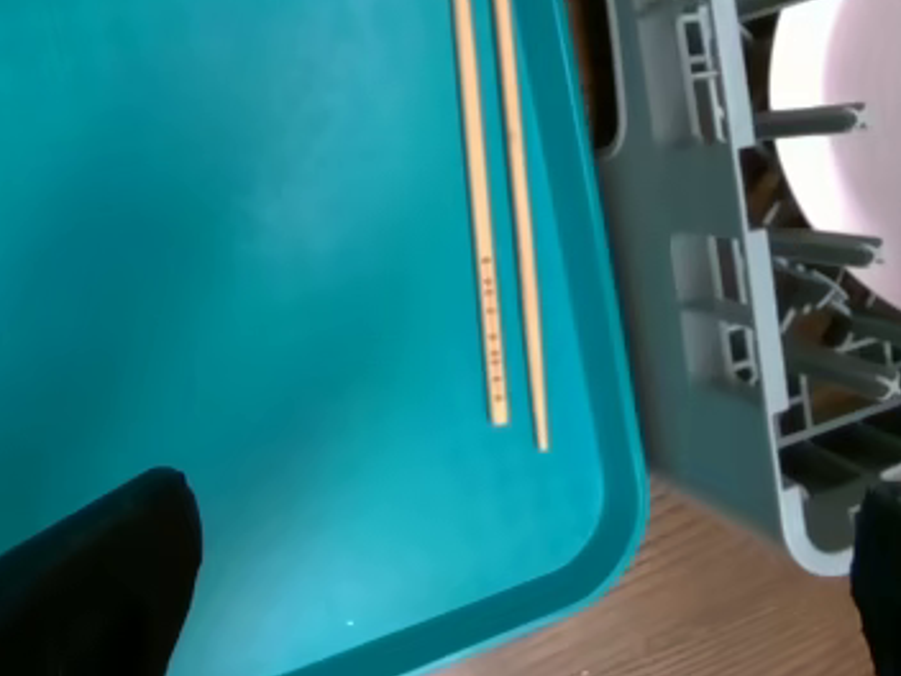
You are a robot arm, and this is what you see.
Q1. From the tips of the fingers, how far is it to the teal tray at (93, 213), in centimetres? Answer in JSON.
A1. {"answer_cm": 27}

